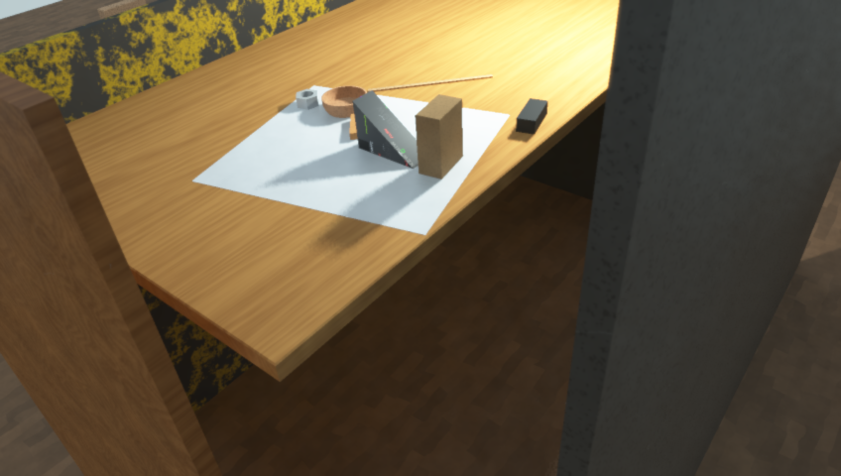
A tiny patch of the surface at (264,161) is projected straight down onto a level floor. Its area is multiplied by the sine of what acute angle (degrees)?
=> Approximately 90°
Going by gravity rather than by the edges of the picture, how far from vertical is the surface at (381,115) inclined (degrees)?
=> Approximately 54°
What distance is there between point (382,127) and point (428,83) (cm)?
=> Approximately 26.1 centimetres
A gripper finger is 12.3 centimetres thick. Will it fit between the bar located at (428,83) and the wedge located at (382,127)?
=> Yes
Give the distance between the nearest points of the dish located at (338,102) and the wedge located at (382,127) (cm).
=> Approximately 8.2 centimetres
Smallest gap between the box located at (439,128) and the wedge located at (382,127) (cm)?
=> Approximately 0.7 centimetres
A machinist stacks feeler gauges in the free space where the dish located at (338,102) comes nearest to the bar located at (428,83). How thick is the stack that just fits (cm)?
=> Approximately 3.6 centimetres
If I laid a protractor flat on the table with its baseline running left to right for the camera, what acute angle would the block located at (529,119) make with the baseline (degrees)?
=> Approximately 66°
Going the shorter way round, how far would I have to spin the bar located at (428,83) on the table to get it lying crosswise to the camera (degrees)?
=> Approximately 9°
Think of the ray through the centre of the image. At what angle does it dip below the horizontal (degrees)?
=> Approximately 38°
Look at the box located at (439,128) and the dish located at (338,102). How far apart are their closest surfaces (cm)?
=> Approximately 19.3 centimetres
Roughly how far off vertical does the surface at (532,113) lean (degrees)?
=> Approximately 89°
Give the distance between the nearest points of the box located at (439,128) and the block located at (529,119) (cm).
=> Approximately 11.5 centimetres
